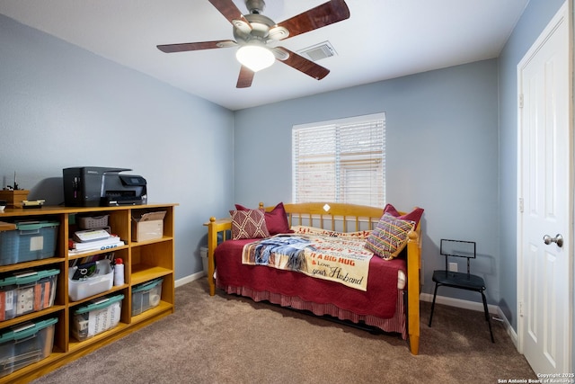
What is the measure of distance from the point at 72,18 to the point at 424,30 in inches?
104

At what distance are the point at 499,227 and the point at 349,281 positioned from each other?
1.57 metres

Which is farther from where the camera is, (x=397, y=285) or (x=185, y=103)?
(x=185, y=103)

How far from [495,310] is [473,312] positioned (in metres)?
0.20

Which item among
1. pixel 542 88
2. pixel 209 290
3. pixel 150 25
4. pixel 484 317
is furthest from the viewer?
pixel 209 290

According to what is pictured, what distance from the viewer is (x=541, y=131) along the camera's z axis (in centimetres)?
152

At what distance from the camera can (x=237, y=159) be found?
154 inches

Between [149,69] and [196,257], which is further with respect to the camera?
[196,257]

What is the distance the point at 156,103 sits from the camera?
2807mm

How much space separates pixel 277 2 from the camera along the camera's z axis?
1630 millimetres

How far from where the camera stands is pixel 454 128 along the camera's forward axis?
2.54 metres

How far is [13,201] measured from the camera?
1.64 meters

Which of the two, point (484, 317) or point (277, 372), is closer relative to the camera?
point (277, 372)

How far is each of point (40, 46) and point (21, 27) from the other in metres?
0.14

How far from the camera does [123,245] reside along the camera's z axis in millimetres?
2020

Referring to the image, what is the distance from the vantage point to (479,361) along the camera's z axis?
5.47ft

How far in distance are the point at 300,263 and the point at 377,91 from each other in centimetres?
216

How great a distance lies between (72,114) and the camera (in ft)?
7.04

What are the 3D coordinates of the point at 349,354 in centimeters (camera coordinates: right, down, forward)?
(44, 115, 176)

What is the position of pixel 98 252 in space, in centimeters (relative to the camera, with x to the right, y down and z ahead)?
(-142, 45, 186)

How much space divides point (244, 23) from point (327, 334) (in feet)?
7.44

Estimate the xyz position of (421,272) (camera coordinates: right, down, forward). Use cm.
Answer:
(134, 80, 248)

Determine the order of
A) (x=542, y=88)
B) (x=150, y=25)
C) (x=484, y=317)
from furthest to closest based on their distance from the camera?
(x=484, y=317) > (x=150, y=25) > (x=542, y=88)
